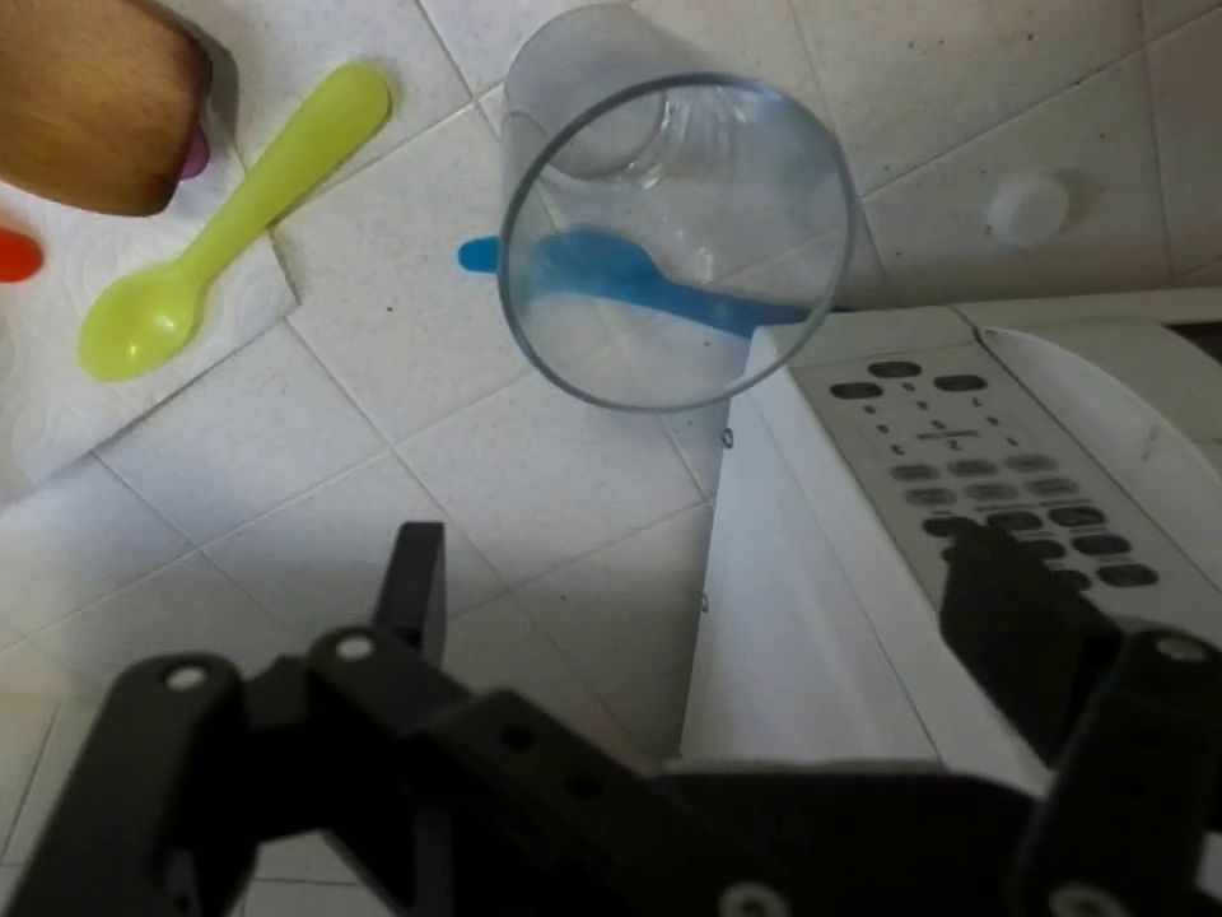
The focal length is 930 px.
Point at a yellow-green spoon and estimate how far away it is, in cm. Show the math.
Position in the image: (144, 316)
Edges: (88, 372), (386, 86)
Span in the image = sqrt((386 - 88)^2 + (372 - 86)^2) = 413 px
Real span ≈ 15.8 cm
Distance = focal length * real span / span in the image = 930 * 15.8 / 413 = 35.6 cm
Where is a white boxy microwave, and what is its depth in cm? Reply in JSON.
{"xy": [1088, 422], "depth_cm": 29.2}
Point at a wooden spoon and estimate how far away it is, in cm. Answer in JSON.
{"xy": [47, 84], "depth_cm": 29.2}
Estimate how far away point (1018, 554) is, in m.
0.142
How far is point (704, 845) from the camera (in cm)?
7.4
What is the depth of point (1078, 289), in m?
0.399
